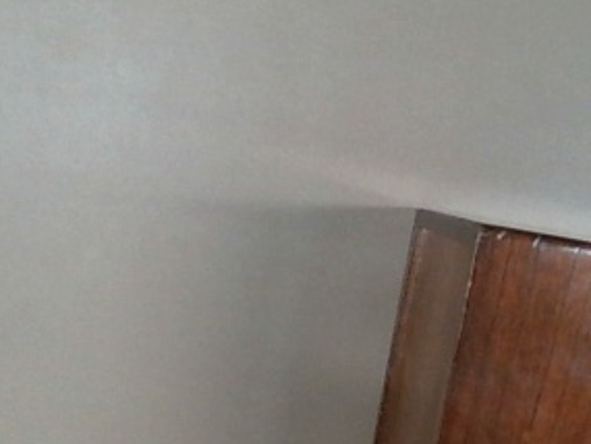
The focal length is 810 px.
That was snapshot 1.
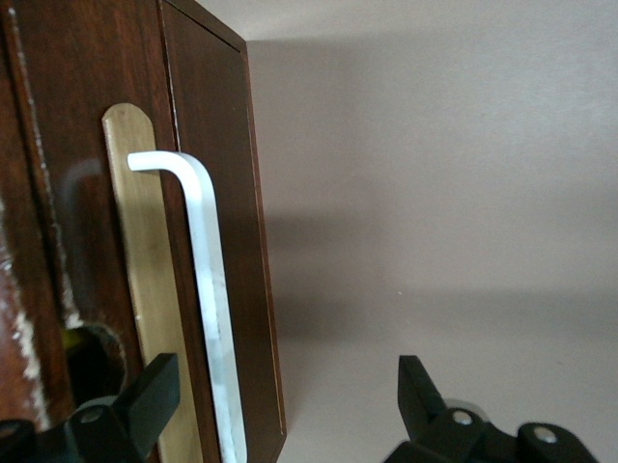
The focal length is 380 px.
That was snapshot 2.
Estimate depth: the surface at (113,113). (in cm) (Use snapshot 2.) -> approximately 14.6 cm
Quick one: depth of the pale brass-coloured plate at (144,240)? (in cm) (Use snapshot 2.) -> approximately 15.8 cm
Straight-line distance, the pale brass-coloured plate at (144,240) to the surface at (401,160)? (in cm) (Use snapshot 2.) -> approximately 19.2 cm
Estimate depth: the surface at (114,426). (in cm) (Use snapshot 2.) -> approximately 10.1 cm
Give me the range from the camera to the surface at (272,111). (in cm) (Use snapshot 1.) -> approximately 55.1 cm
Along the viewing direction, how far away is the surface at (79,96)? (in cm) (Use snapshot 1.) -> approximately 55.5 cm
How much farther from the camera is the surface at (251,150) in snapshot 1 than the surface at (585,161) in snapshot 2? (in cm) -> 30.4 cm
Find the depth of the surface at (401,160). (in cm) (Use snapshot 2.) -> approximately 27.8 cm
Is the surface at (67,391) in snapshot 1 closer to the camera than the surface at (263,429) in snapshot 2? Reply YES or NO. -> NO
